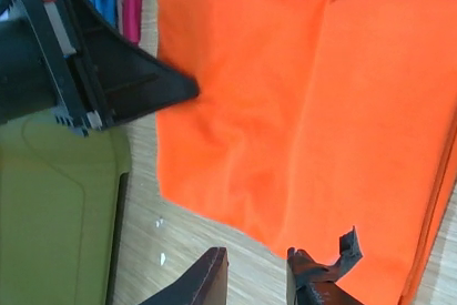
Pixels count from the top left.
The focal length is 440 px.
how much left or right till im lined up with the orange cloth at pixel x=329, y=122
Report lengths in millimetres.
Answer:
right 45 millimetres
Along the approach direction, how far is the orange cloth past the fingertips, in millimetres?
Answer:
140 millimetres
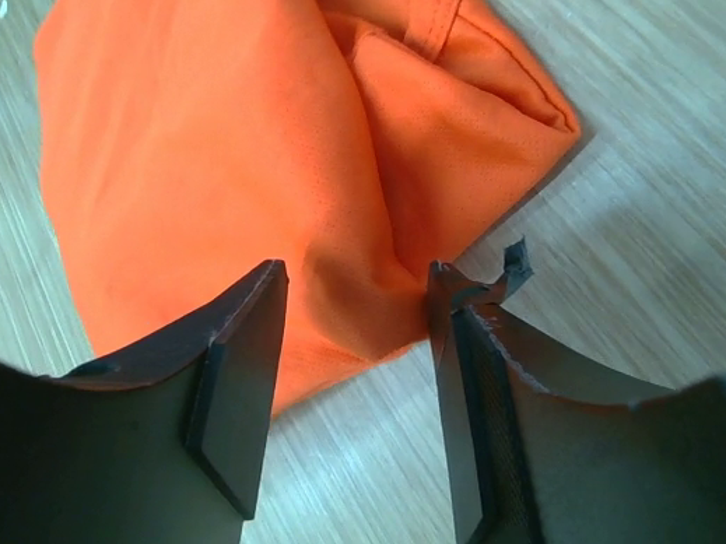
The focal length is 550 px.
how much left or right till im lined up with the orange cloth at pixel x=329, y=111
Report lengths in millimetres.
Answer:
left 7 millimetres
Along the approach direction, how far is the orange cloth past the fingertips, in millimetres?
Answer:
41 millimetres
